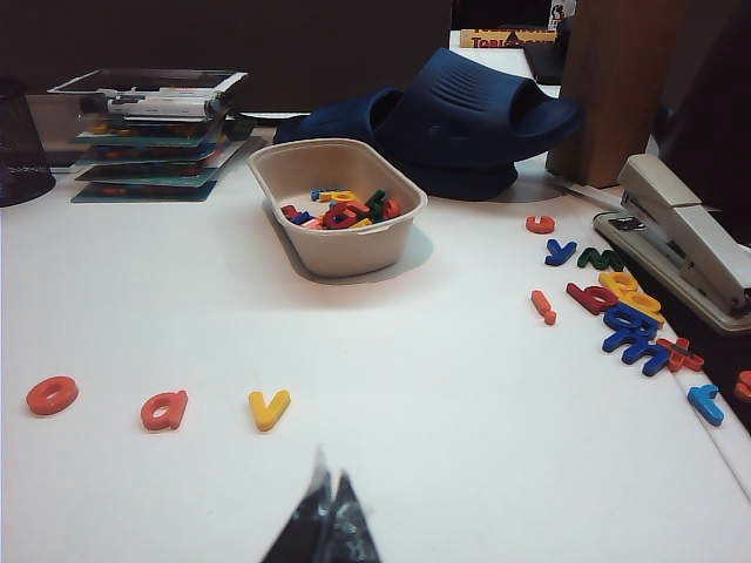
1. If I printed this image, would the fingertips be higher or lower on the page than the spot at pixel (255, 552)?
Higher
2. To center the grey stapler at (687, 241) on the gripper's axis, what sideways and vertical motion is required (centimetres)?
Right by 21.4 cm, down by 8.9 cm
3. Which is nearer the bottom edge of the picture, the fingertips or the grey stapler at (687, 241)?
The fingertips
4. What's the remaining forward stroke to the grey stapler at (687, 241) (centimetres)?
About 27.2 cm
